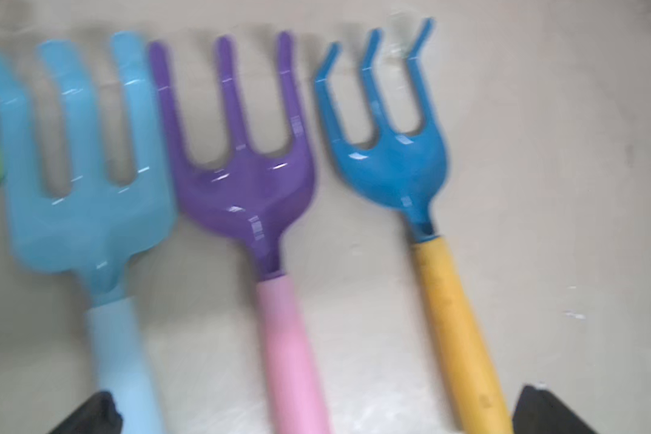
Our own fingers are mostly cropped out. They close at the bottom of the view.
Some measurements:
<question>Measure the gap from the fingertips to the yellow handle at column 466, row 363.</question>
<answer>Roughly 13.3 cm.</answer>
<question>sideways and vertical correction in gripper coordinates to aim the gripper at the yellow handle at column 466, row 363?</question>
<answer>Right: 7.0 cm / down: 7.9 cm.</answer>
